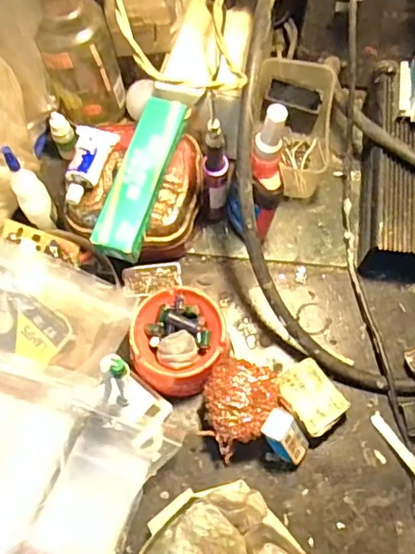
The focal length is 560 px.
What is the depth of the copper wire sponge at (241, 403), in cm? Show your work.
Endpoints: (227, 356), (227, 463)
Actual size: about 8.7 cm
Size in pixels = 463 - 356 = 107 px
Depth = focal length * actual size / size in pixels = 560 * 8.7 / 107 = 45.5 cm
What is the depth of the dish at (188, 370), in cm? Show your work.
Endpoints: (179, 285), (179, 398)
Actual size: about 9.6 cm
Size in pixels = 398 - 285 = 113 px
Depth = focal length * actual size / size in pixels = 560 * 9.6 / 113 = 47.6 cm
